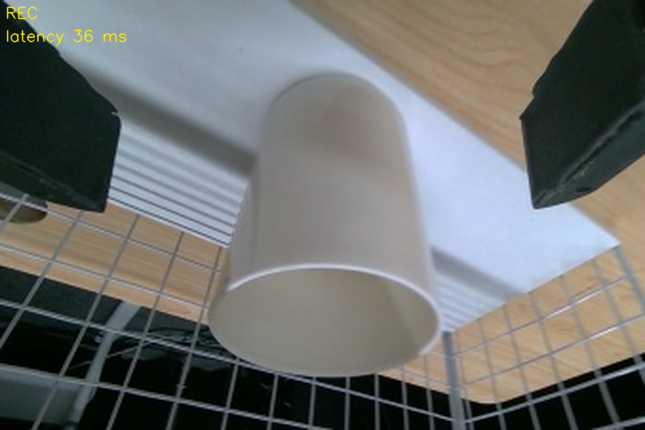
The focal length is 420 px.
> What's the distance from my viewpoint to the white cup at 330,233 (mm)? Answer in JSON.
{"result_mm": 110}
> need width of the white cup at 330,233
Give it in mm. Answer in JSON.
{"result_mm": 60}
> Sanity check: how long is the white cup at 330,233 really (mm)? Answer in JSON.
{"result_mm": 118}
